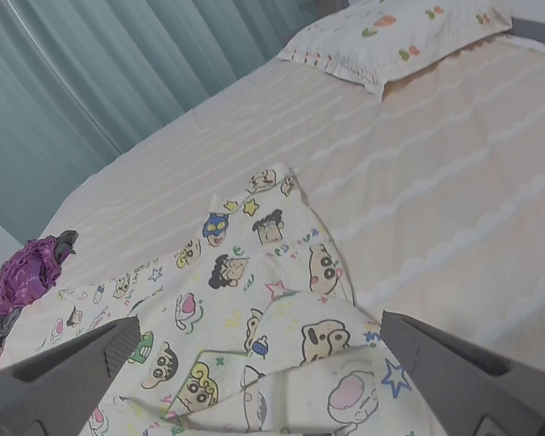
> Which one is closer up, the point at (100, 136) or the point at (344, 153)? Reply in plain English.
Looks like the point at (344, 153).
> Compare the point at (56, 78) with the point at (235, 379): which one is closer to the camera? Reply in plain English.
The point at (235, 379) is the nearer one.
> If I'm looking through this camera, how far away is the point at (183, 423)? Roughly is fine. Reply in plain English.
Close to 19 centimetres.
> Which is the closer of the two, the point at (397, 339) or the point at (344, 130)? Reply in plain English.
The point at (397, 339) is in front.
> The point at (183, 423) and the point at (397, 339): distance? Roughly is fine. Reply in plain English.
Just about 21 centimetres.
